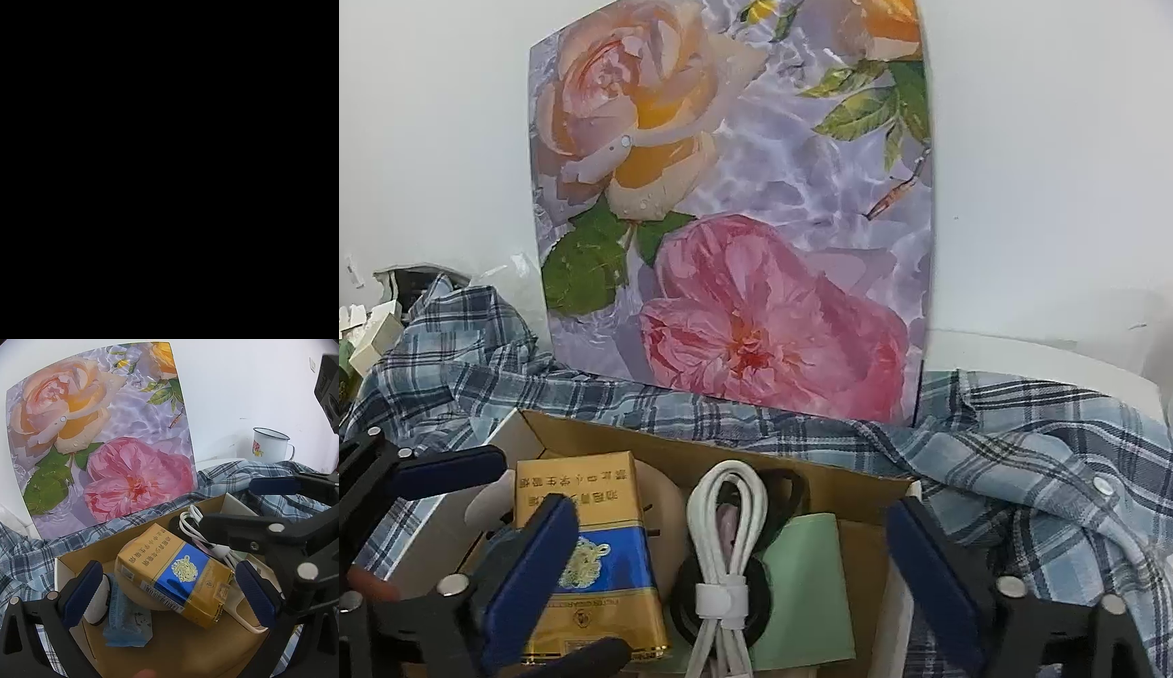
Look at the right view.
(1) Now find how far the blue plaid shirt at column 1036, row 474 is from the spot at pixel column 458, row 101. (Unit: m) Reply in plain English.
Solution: Roughly 0.59 m in a straight line.
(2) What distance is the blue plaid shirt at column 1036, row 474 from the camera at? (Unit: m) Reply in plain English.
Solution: Close to 0.14 m.
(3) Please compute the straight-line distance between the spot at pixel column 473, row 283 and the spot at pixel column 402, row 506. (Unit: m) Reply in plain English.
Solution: About 0.35 m apart.
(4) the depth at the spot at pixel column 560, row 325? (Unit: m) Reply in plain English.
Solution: Roughly 0.33 m.
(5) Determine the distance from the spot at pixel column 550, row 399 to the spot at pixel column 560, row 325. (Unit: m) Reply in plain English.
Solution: They're about 0.07 m apart.
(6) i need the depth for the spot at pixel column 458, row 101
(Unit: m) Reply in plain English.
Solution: 0.33 m or so.
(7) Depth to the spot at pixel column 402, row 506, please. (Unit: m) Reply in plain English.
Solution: Approximately 0.21 m.
